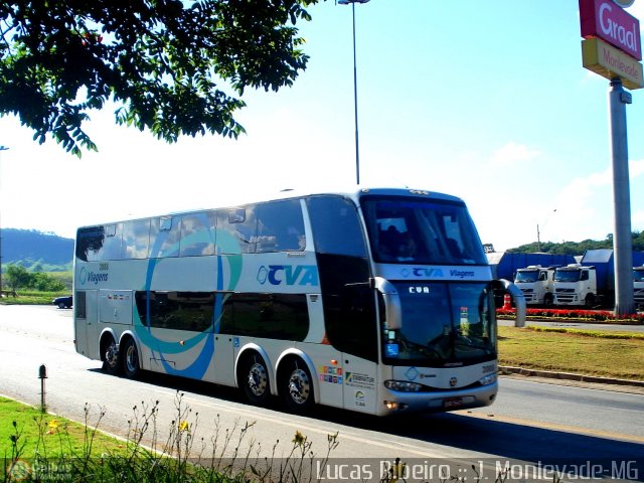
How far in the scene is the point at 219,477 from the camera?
593 centimetres

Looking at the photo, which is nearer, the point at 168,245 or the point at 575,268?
the point at 168,245

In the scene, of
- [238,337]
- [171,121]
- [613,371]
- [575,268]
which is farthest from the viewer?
[575,268]

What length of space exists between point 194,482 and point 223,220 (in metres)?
8.89

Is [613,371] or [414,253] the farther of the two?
[613,371]

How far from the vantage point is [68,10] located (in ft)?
25.1

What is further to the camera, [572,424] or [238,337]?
[238,337]

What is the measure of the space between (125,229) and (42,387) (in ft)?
21.4

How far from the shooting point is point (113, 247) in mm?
17969

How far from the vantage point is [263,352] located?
1285 cm

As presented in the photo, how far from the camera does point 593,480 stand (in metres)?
7.91

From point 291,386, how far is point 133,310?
6407 millimetres

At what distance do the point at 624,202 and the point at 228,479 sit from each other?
31.0 m

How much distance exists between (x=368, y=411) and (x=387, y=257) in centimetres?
237

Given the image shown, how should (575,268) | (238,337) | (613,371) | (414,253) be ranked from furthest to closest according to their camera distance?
1. (575,268)
2. (613,371)
3. (238,337)
4. (414,253)

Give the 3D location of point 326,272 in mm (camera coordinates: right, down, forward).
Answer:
(76, 514, 11578)

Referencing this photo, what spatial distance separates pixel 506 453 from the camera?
922 cm

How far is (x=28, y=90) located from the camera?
7633mm

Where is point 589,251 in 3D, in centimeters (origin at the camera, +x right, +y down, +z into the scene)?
(1857, 66, 4803)

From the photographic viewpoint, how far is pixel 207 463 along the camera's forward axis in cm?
815

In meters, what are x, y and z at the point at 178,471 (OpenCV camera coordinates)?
(-1.20, 1.93, 5.79)

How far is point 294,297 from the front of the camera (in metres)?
12.2

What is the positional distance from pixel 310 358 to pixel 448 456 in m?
3.45
